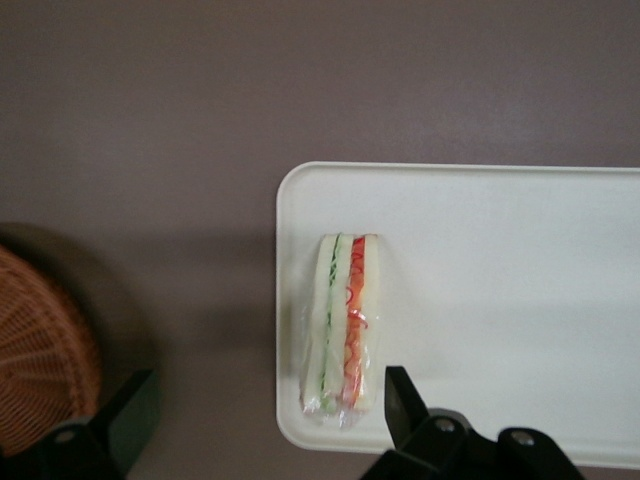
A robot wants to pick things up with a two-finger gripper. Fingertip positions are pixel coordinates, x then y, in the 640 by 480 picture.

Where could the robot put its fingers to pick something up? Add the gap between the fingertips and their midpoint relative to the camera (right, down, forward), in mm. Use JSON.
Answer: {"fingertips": [[296, 318], [390, 324]], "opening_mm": 74, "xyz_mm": [16, 60, 307]}

